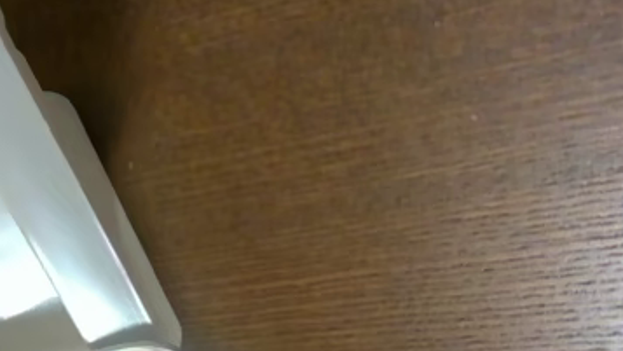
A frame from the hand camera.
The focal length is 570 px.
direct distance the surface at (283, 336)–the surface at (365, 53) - 3in
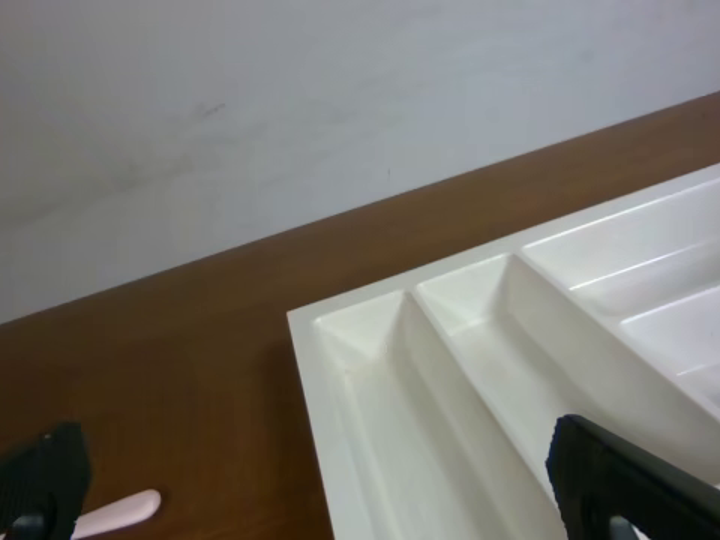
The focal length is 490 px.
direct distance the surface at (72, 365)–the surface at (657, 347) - 19in
